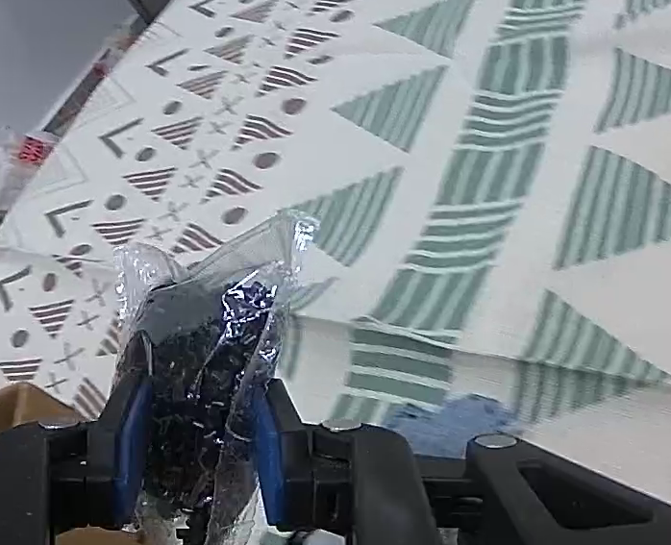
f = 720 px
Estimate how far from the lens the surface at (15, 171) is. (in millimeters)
1368 millimeters

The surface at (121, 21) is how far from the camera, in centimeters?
167.3 centimeters

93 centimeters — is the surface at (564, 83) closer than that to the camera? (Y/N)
Y

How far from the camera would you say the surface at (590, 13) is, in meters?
0.403 meters

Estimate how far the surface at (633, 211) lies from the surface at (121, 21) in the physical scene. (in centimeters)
163.6 centimeters

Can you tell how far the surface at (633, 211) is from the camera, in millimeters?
309 millimeters

